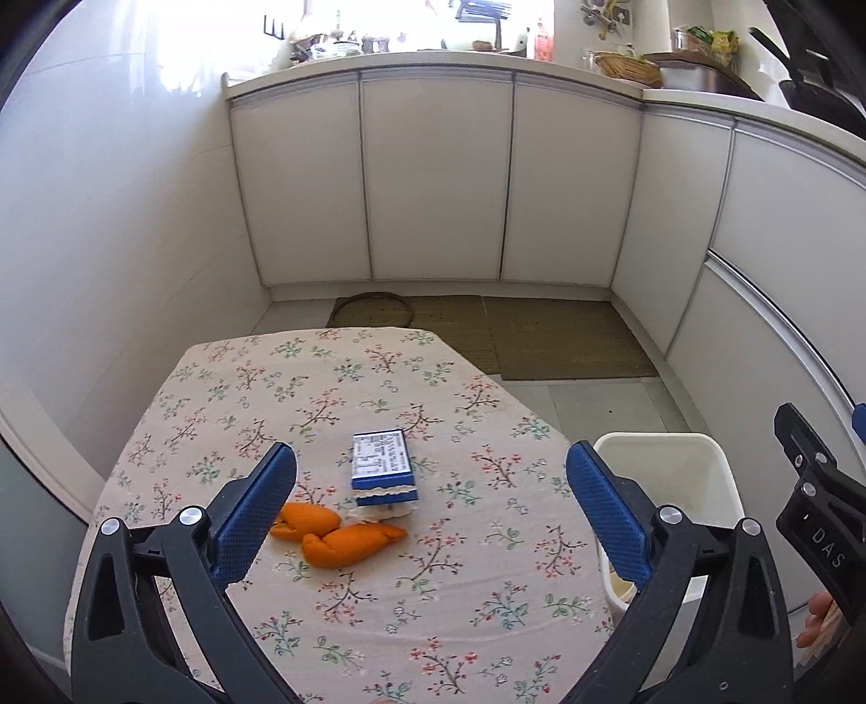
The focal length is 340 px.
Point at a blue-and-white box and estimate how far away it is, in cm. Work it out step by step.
Position in the image: (382, 461)
Edge pixels: (351, 472), (411, 464)
Span in pixels = sqrt((411 - 351)^2 + (472 - 464)^2) = 61 px
Physical span ≈ 5.7 cm
Distance from the camera = focal length * physical span / span in pixels = 340 * 5.7 / 61 = 31.8 cm
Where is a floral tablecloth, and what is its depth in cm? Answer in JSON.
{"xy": [336, 390], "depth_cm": 41.7}
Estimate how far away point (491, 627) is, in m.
0.209
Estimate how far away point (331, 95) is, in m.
0.657
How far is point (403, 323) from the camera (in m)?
0.995
